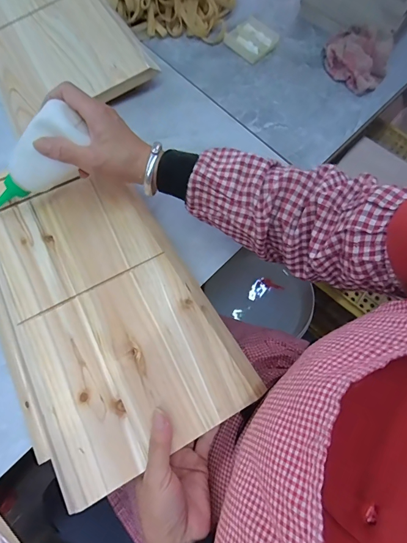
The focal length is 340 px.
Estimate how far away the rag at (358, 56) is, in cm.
56.1
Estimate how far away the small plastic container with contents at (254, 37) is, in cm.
58.6
